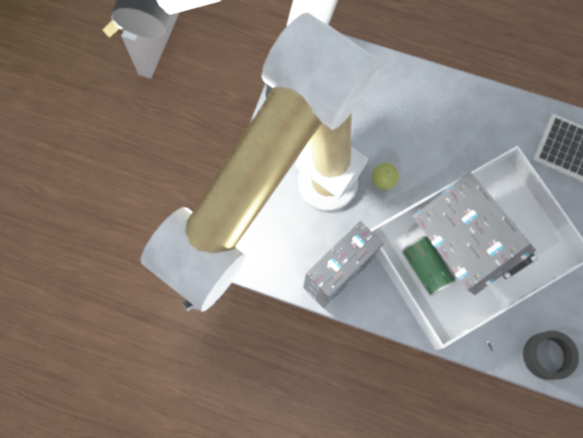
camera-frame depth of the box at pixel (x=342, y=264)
4.7 ft
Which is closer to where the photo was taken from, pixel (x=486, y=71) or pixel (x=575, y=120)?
pixel (x=575, y=120)
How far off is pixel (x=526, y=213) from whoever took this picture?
5.5 ft
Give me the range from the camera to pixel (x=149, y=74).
8.5 ft
